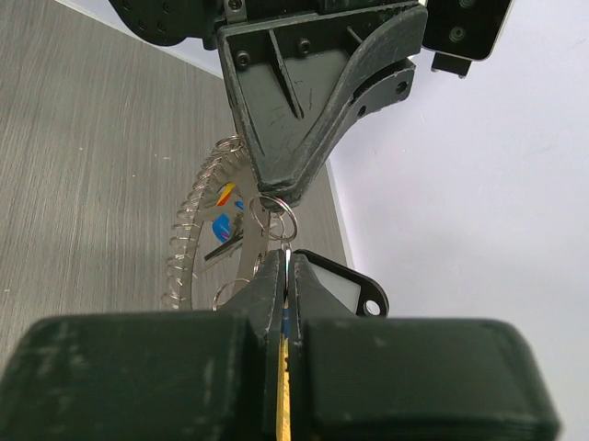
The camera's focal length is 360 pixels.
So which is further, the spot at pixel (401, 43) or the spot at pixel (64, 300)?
I'd go with the spot at pixel (64, 300).
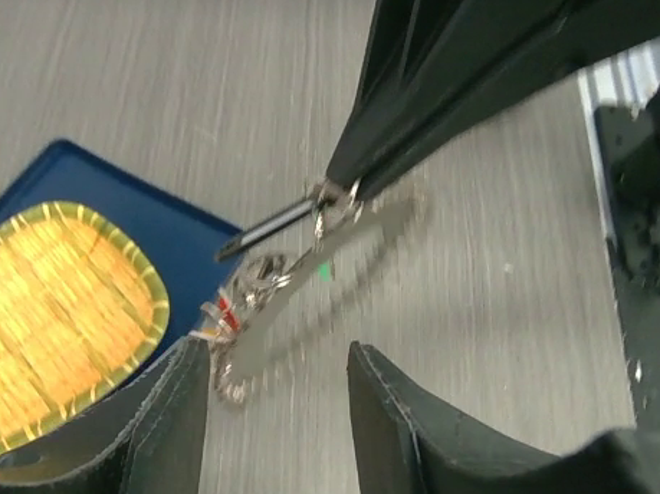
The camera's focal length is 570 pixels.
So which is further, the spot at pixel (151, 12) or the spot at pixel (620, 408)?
I'd go with the spot at pixel (151, 12).
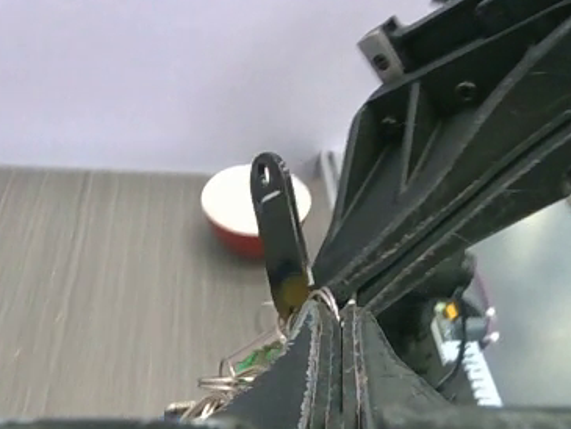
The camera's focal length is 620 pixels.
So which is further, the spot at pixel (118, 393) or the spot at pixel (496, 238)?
I'd go with the spot at pixel (496, 238).
